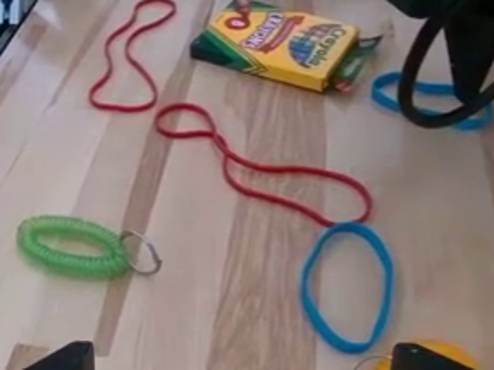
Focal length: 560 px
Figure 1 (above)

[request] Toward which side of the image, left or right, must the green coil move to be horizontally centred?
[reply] right
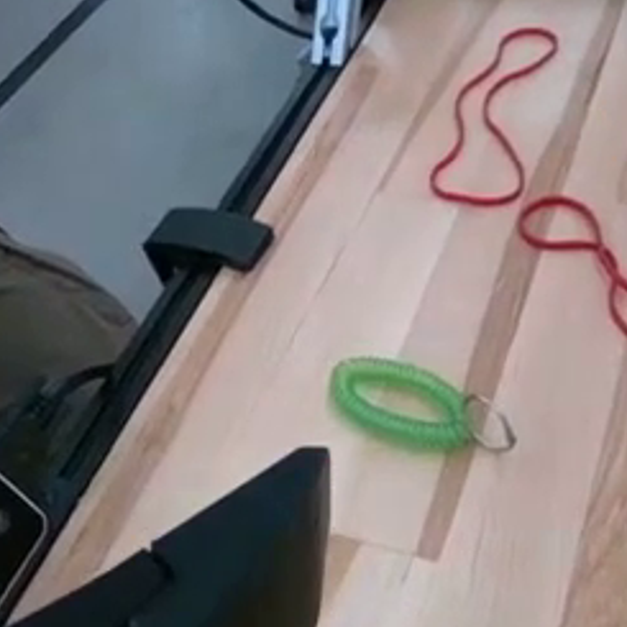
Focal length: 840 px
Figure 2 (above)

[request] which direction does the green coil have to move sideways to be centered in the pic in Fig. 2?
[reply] left
